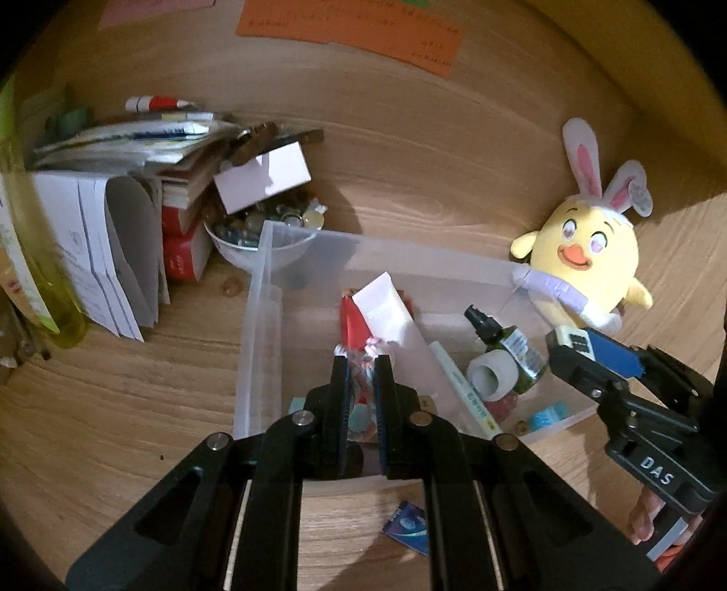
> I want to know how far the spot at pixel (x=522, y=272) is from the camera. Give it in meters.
0.253
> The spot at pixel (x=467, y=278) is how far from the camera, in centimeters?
24.4
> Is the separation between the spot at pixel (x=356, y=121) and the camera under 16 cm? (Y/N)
N
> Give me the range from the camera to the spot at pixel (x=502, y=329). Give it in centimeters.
22.5
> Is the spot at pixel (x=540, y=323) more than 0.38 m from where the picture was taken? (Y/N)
N
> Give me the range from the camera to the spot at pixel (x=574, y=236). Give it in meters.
0.258
